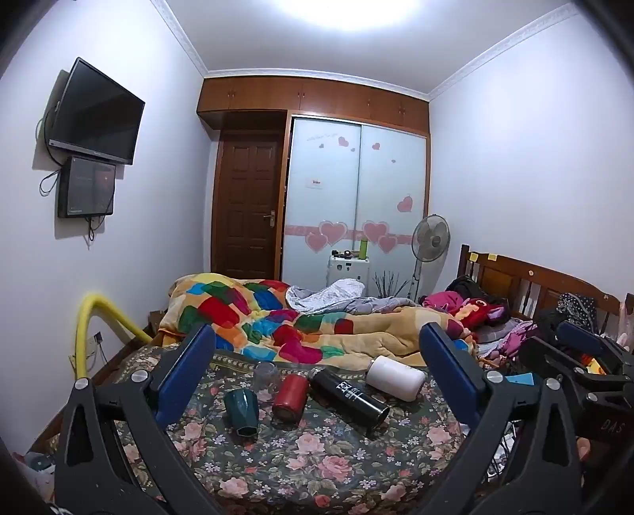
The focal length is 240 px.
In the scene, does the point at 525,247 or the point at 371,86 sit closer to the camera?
the point at 525,247

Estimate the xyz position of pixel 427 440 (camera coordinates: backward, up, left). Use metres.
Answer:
(-0.357, -0.384, -0.229)

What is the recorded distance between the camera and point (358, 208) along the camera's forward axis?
7.862 ft

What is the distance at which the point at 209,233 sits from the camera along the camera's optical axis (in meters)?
2.889

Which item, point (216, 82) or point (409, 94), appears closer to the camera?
point (216, 82)

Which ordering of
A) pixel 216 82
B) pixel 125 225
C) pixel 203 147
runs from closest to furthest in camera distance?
pixel 125 225
pixel 216 82
pixel 203 147

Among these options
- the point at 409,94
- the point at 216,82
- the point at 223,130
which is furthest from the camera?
the point at 223,130

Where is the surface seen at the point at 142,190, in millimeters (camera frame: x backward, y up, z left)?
(-1403, 477, 1281)

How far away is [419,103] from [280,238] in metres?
2.193

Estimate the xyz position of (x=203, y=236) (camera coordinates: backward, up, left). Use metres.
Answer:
(-2.878, 0.239, 1.455)

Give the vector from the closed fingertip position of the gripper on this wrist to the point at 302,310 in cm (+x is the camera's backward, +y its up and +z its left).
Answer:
(-104.6, -23.6, 7.5)

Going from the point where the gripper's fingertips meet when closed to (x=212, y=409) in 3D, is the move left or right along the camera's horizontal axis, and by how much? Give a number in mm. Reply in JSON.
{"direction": "left", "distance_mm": 233}

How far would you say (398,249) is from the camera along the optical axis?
8.128ft

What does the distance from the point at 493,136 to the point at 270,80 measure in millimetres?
2172

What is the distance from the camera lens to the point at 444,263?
6.862 ft

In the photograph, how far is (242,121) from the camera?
8.000 ft

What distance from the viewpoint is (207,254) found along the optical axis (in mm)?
2937

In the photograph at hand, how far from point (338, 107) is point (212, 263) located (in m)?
2.397

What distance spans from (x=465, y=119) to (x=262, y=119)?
2.094 meters

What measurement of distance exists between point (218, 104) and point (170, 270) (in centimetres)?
176.1

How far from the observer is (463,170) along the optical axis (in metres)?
1.770

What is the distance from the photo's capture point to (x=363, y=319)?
101.2 centimetres

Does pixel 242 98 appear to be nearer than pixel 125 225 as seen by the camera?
No

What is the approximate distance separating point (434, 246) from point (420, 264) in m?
0.314

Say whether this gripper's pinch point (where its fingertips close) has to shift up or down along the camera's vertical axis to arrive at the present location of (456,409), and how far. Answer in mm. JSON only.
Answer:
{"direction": "down", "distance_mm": 26}

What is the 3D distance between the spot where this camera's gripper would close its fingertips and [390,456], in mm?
427

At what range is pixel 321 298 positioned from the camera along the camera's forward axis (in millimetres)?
1292
